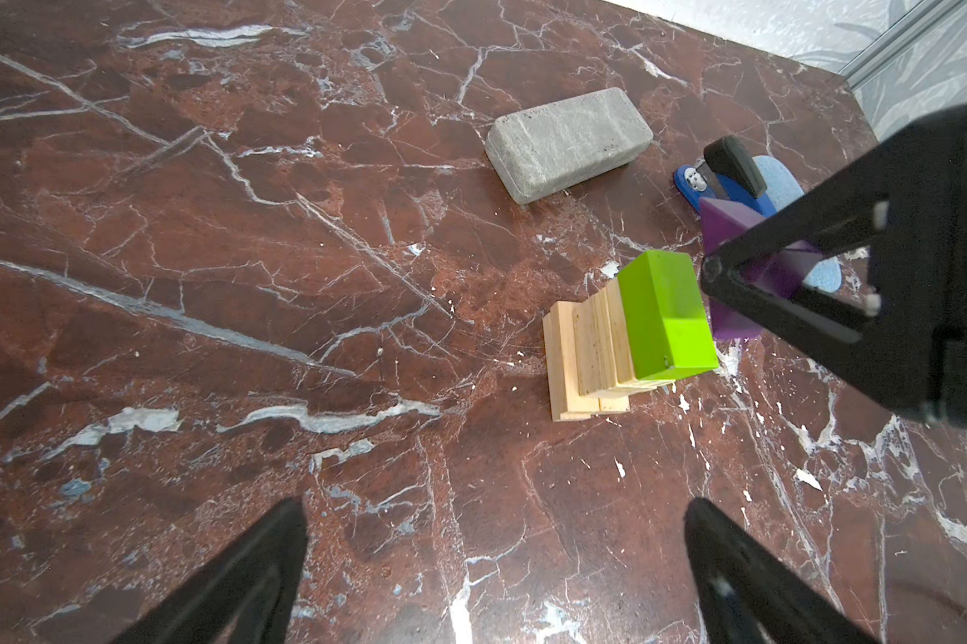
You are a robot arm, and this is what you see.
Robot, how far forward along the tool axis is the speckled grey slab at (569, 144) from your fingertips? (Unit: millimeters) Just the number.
293
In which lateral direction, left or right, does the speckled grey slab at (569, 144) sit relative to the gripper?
right
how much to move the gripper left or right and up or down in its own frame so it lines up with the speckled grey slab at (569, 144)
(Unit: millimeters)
right 66, up 61
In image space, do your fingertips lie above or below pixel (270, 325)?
below
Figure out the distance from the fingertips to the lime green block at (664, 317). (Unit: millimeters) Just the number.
135
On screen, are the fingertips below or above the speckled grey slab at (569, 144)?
below
